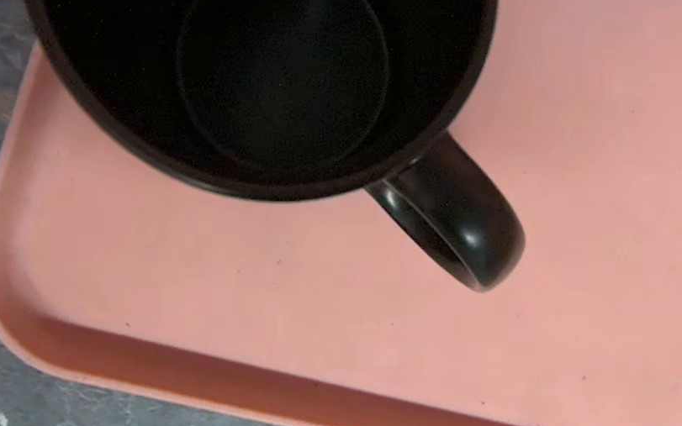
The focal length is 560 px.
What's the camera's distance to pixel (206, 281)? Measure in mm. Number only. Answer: 197
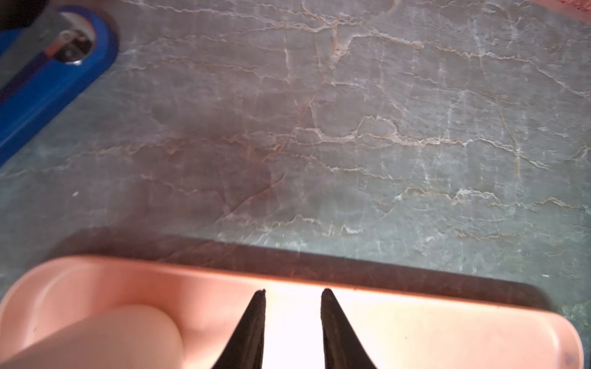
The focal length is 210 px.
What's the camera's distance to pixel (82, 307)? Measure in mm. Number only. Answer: 122
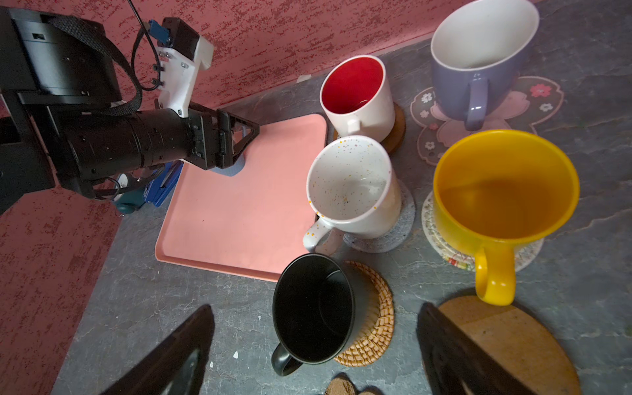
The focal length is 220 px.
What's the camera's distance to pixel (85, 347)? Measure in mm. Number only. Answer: 492
